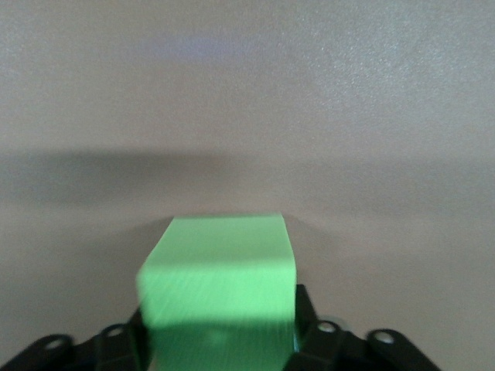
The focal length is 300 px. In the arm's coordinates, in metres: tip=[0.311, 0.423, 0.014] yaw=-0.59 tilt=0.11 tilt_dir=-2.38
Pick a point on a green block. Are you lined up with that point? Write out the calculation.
Green block: at (217, 278)
Where the gripper would land: (229, 295)
Offset right in the picture ≈ 0.000 m
Offset up in the picture ≈ 0.035 m
Picture right, in the arm's axes = (cos(yaw), sin(yaw)) = (cos(-0.59), sin(-0.59)) = (0.831, -0.556)
Picture up, in the arm's axes = (-sin(yaw), cos(yaw)) = (0.556, 0.831)
Move = offset right × picture right + offset up × picture up = 0.000 × (0.831, -0.556) + 0.035 × (0.556, 0.831) = (0.019, 0.029) m
Target = tip + move = (0.311, 0.423) + (0.019, 0.029) = (0.330, 0.452) m
Length of the move = √(0.019² + 0.029²) = 0.035 m
Lined up (within 0.02 m)? 0.035 ≥ 0.02, so no
